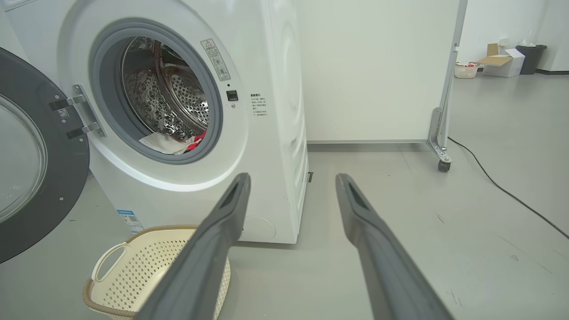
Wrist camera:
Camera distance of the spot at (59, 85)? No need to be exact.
It's roughly 51 cm from the lens.

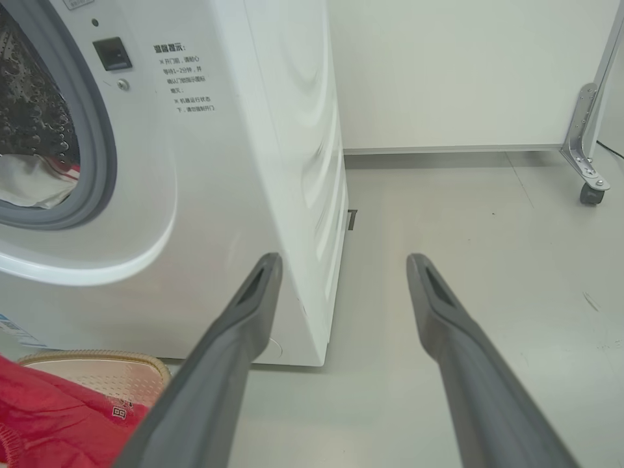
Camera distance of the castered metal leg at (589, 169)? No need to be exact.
It's roughly 74 cm from the lens.

